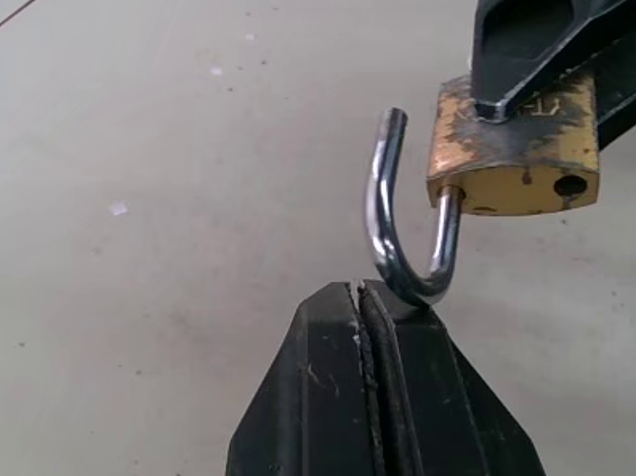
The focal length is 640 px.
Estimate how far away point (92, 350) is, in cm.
16.5
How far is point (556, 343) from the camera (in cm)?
18.0
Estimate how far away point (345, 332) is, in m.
0.078
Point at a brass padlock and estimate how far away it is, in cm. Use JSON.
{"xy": [532, 162], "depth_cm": 8.7}
